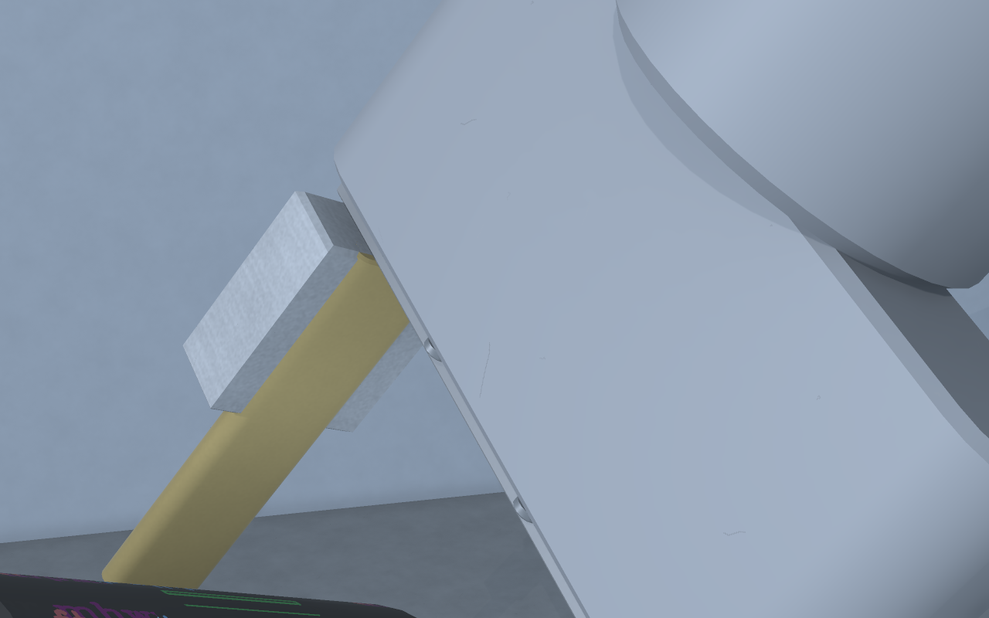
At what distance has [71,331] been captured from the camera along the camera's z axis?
3.220 meters

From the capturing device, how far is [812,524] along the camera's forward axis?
9.11 inches

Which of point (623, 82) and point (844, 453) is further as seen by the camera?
point (623, 82)

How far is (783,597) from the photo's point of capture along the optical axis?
233mm

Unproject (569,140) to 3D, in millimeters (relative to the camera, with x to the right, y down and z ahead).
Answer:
(11, -25, 275)

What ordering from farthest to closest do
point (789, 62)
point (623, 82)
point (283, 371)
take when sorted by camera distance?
point (283, 371), point (623, 82), point (789, 62)

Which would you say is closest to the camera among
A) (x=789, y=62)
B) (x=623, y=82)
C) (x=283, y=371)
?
(x=789, y=62)

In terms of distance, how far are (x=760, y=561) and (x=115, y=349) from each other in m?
3.095

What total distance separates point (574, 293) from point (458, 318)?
0.080ft

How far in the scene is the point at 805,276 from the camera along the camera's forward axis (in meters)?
0.239

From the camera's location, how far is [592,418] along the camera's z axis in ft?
0.858

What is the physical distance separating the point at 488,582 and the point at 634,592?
9.653 feet

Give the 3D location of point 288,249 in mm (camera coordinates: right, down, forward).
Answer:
(-36, -10, 316)

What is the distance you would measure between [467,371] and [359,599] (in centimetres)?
287.1

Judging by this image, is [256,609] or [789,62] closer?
[789,62]

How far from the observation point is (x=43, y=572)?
3.204 m

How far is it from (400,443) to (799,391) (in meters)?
3.215

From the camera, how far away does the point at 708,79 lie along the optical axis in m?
0.234

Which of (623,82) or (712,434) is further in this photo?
(623,82)

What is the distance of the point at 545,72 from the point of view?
0.922 feet

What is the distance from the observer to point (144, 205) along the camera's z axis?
318.0 cm

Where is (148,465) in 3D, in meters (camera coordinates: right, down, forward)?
(-0.631, 0.286, 3.332)

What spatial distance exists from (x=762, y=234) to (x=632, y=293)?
23 millimetres
